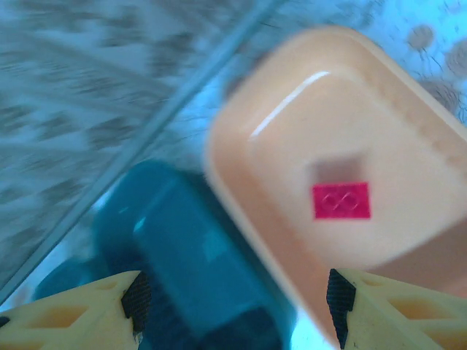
side-to-side offset of the orange tub at (328, 112) from fingertips
Tell me briefly. -> Around 8.9 cm to the right.
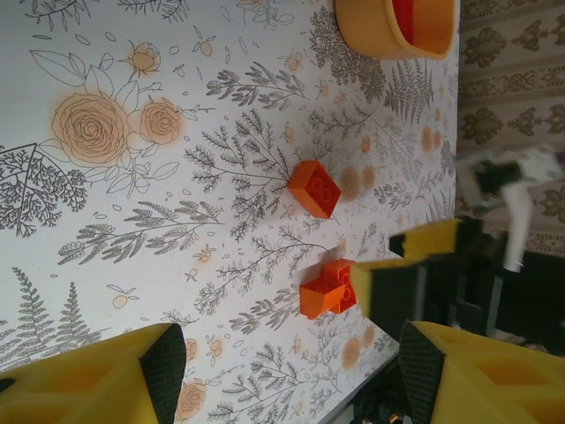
side-to-side offset of the orange container at (367, 24) from fingertips
Tell me briefly. -> Around 7.3 cm to the right.
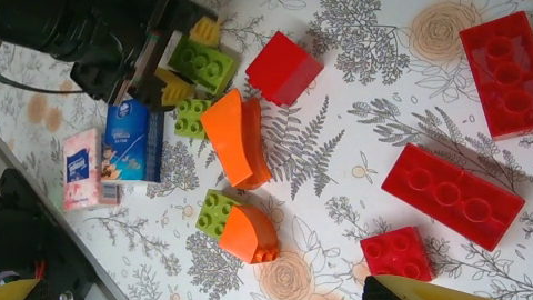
side-to-side offset of the orange lego at (233, 121) from fingertips
Tell me briefly. -> Around 2.3 cm to the right.
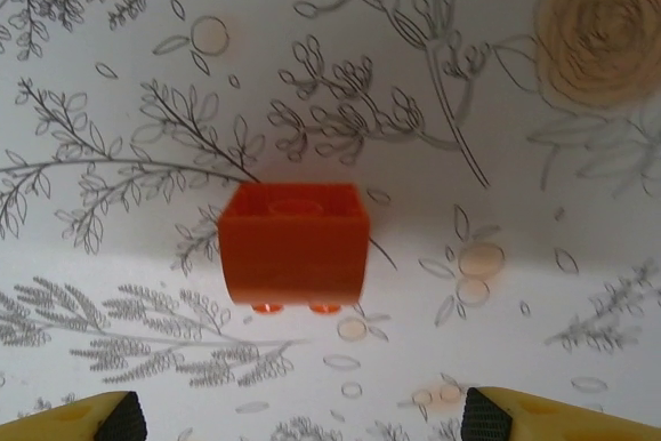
side-to-side offset of the orange lego at (293, 240) from fingertips
Tell me briefly. -> Around 0.2 cm to the left.
